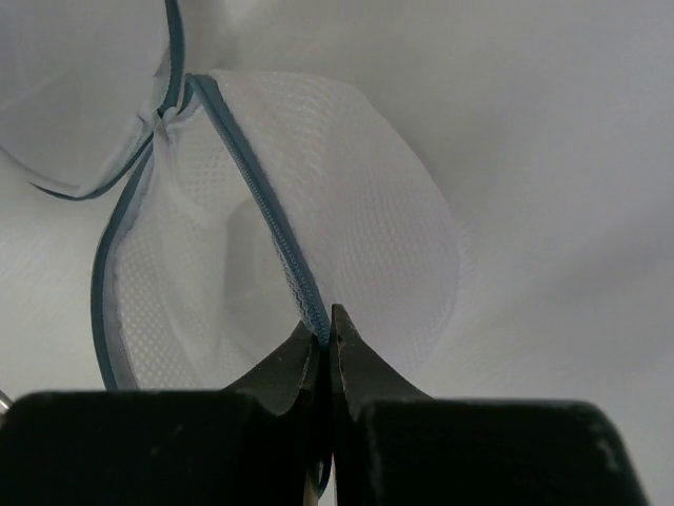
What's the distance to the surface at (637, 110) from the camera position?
Around 0.209 metres.
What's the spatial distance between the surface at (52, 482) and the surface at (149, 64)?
Around 0.256 metres.
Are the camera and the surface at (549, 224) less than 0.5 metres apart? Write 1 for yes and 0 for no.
1
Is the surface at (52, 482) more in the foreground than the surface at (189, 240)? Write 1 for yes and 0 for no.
1
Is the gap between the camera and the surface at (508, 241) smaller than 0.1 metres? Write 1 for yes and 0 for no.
0
